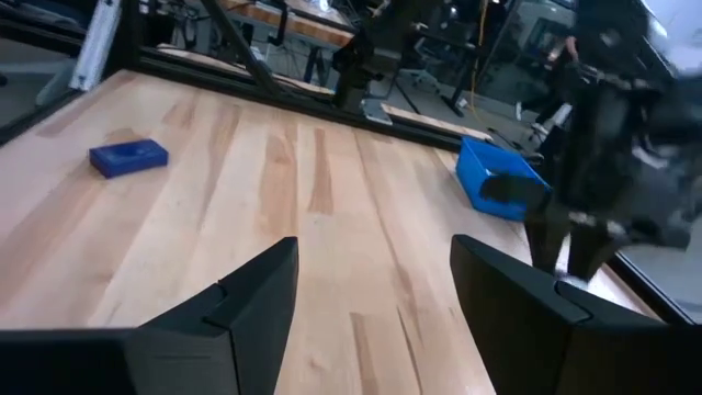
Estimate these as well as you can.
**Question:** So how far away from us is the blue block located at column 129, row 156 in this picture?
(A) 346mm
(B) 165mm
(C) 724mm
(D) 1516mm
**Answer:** (A)

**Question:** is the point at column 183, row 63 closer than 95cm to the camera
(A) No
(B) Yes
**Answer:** (B)

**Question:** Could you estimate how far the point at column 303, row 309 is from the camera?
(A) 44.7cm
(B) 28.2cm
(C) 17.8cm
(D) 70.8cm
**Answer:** (B)

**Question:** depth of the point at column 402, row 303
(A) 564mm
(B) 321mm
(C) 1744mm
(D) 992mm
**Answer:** (B)

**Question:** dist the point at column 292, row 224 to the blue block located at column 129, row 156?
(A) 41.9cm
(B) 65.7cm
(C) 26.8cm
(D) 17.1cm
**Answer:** (D)

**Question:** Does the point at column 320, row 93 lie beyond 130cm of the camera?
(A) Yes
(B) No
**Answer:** (B)

